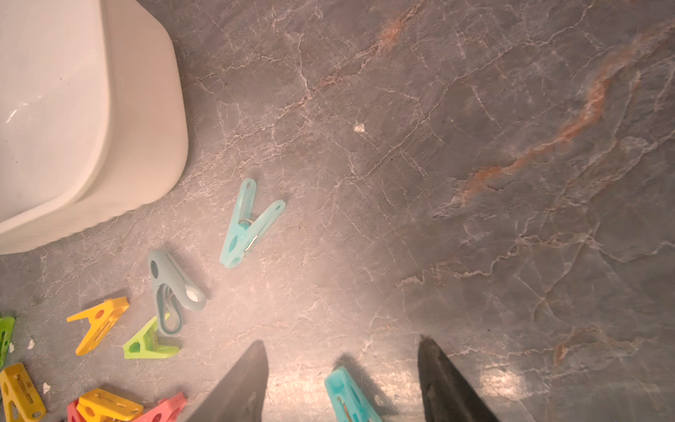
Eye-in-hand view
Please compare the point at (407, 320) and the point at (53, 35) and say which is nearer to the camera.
The point at (407, 320)
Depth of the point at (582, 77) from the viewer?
0.128 m
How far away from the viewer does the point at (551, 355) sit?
0.124 m
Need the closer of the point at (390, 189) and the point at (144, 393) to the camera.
The point at (390, 189)
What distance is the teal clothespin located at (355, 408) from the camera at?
0.141 m
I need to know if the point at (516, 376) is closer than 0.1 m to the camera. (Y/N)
N
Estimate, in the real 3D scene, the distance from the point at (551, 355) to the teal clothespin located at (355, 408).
0.101 m
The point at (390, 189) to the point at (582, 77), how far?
0.106 m
